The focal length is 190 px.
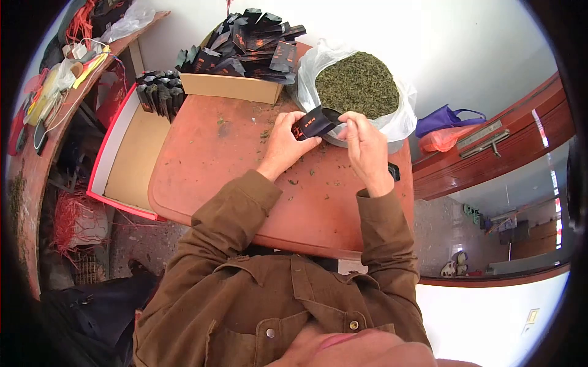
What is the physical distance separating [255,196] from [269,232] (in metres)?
0.108

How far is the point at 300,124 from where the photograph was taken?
0.379m

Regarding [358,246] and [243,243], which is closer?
[243,243]

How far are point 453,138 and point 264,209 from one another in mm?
764

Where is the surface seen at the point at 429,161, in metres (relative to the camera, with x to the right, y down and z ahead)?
(0.595, -0.094, 0.672)

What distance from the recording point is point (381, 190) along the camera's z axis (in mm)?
303

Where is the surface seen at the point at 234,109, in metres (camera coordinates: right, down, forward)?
(-0.154, -0.189, 0.448)

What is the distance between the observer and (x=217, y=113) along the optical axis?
1.425 ft

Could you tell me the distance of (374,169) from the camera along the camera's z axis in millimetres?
284

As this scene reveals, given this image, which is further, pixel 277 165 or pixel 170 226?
pixel 170 226

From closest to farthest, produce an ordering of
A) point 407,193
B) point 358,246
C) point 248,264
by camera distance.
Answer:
point 248,264 → point 358,246 → point 407,193

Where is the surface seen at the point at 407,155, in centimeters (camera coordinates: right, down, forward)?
(41.8, -10.1, 59.8)

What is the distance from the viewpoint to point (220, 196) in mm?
326

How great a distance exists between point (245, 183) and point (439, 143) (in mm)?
724

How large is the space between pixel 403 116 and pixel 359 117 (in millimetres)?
231

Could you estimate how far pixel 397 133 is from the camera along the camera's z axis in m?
0.409

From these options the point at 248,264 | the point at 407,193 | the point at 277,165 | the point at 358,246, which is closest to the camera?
the point at 248,264

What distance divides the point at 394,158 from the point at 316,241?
379 mm

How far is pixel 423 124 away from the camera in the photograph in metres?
0.721

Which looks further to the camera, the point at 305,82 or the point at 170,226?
the point at 170,226

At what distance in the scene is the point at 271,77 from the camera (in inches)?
14.99

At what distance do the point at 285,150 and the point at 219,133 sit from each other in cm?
19.6

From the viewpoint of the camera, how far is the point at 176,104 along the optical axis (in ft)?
1.678
